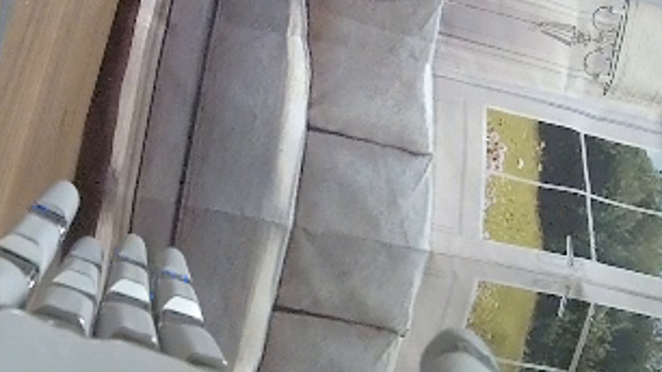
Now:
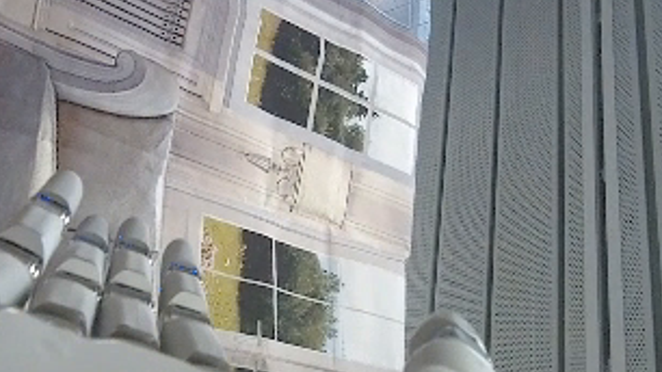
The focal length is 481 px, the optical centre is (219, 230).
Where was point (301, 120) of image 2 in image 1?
out of view
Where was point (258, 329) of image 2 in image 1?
[568, 247]
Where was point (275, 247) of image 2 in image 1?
[585, 143]
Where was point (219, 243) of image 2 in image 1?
[509, 140]
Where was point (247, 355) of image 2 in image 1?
[555, 279]
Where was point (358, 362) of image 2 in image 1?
out of view
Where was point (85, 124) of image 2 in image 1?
[338, 11]
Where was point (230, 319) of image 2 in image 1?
[529, 233]
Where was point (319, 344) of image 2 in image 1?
[656, 269]
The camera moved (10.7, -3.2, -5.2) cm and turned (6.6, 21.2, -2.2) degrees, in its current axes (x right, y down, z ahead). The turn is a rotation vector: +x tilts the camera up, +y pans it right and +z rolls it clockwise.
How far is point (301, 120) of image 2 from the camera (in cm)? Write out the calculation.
Match in image 1: out of view, so can't triangulate
Depth by eye ≈ 77.1 cm
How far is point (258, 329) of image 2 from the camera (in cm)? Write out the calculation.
Match in image 1: (568, 247)
Lens distortion: small, but non-square pixels can throw off triangulation
Depth by eye ≈ 65.4 cm
